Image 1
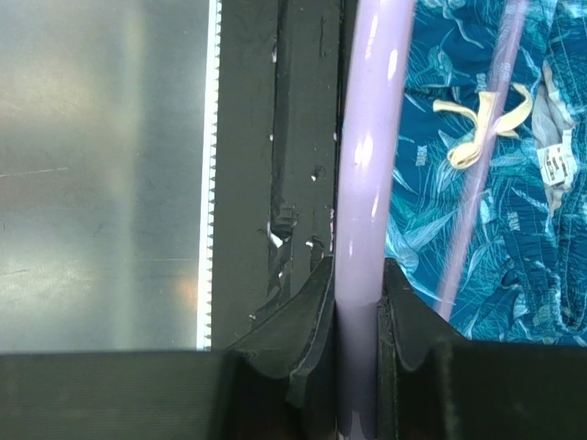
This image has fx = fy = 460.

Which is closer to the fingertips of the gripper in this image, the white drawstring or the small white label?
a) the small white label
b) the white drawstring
b) the white drawstring
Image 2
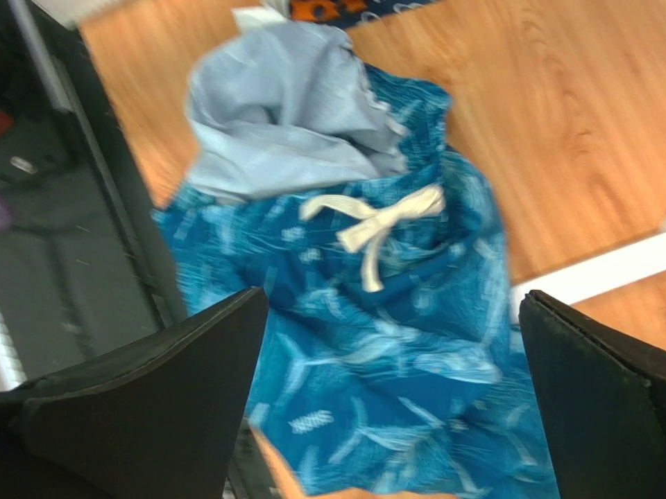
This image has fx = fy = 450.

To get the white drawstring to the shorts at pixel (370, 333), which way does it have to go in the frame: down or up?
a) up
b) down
b) down
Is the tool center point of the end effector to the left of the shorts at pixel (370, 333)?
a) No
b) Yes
a) No
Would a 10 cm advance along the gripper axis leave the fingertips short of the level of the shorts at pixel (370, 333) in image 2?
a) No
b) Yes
a) No
